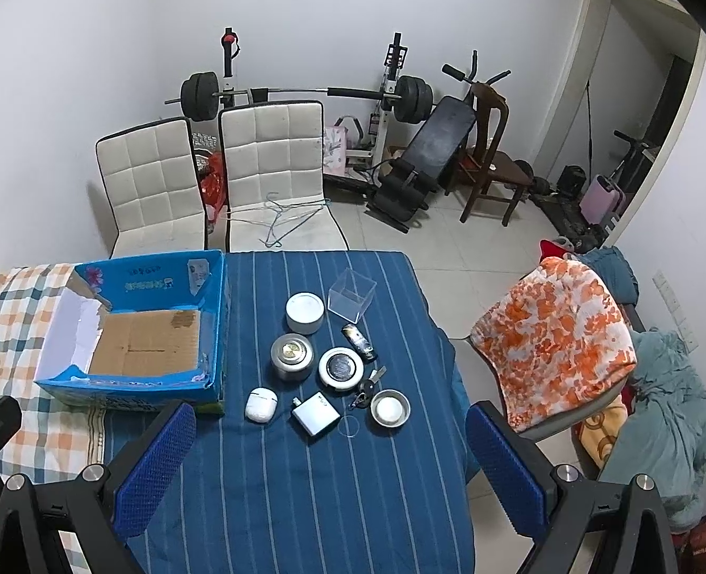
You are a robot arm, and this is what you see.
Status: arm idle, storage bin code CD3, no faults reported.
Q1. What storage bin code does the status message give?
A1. CD3

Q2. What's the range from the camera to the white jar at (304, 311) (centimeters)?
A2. ~56.6 cm.

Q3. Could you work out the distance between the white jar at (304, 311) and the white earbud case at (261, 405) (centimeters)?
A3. ~18.2 cm.

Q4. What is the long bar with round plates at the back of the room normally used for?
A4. Lifting weights for exercise

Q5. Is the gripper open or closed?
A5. Open

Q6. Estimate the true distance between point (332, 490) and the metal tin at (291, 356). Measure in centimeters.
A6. ~22.1 cm.

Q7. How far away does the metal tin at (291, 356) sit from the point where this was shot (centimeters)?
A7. ~49.7 cm.

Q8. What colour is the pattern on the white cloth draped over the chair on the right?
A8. The pattern on the cloth is orange.

